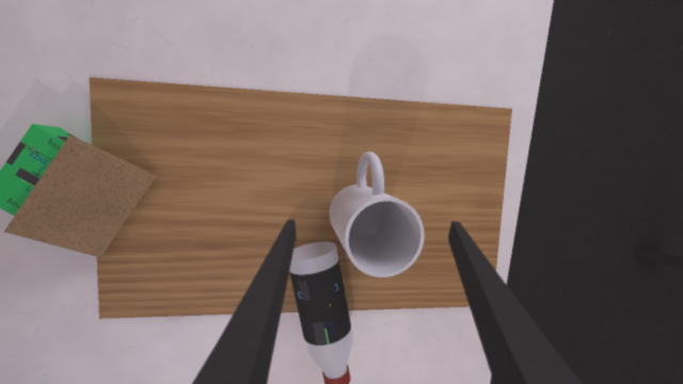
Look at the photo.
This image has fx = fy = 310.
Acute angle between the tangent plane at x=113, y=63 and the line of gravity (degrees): 90°
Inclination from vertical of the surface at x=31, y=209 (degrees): 61°
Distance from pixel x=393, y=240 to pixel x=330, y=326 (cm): 11 cm
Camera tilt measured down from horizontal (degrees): 79°
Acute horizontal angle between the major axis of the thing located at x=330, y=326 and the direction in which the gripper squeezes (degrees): 79°
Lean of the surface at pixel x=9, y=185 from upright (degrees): 90°
